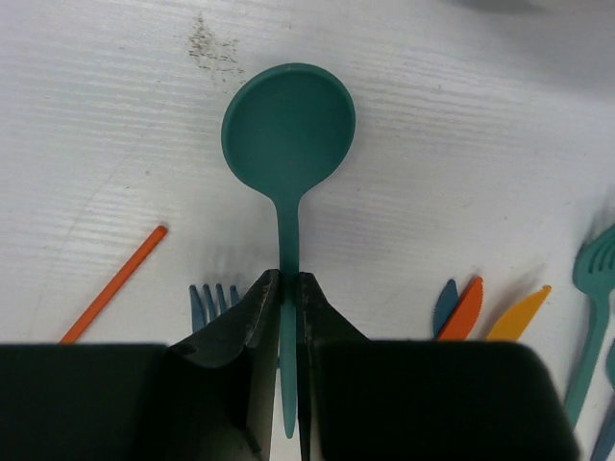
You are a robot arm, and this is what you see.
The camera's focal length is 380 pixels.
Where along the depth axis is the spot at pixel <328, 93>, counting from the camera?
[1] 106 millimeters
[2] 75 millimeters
1
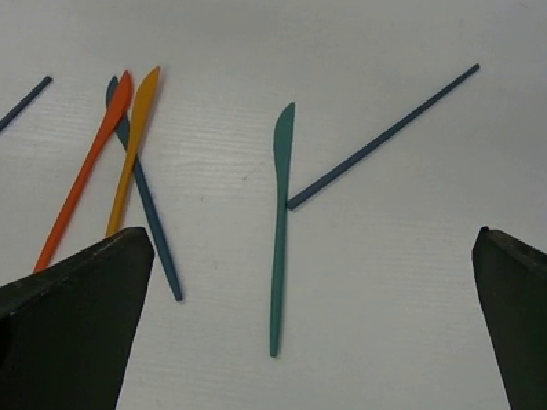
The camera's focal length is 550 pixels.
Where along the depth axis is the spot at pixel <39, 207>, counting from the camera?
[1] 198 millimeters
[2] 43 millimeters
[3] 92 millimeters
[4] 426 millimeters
4
